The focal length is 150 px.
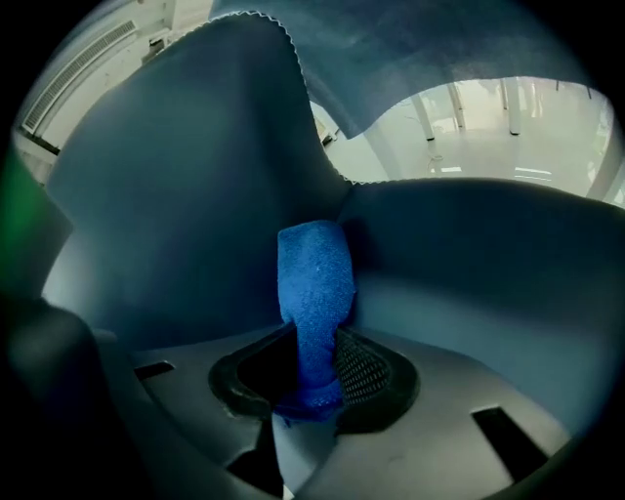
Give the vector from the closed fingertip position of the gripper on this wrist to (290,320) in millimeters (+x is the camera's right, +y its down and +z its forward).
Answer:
(-11, -3, -9)

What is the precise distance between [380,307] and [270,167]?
5.93 inches

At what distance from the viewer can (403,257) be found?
10.5cm

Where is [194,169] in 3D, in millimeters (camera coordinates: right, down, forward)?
(-99, -66, 91)

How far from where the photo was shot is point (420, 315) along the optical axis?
0.080m

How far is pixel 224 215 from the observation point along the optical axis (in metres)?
0.111

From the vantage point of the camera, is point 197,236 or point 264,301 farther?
point 264,301

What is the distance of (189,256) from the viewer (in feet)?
0.330

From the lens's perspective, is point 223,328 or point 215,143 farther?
point 223,328

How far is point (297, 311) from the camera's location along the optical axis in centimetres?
9.7

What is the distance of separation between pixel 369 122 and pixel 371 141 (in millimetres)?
97

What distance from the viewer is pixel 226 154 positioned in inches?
3.94

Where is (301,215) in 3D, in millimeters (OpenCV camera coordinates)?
(-15, -36, 148)

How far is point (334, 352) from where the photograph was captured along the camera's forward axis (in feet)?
0.310

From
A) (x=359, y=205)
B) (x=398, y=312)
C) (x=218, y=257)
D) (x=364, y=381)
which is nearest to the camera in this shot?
(x=364, y=381)

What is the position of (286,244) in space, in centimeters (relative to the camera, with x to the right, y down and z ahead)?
(-2.4, -0.5, 11.8)

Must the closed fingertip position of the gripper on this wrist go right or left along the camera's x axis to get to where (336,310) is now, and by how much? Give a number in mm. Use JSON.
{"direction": "right", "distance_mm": 21}

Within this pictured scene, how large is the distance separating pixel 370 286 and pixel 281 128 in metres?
0.165

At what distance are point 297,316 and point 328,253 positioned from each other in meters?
0.050

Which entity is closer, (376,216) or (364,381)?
(364,381)

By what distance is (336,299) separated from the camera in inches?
3.85

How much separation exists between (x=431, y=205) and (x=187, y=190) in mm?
204

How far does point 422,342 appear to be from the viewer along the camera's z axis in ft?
0.234

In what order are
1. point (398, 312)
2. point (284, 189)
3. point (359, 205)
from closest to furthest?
point (398, 312) < point (284, 189) < point (359, 205)

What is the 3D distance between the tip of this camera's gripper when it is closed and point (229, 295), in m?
0.076

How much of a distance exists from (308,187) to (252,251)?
0.086 metres

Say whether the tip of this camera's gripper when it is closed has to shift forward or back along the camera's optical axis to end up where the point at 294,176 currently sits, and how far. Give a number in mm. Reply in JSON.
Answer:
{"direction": "forward", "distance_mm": 30}
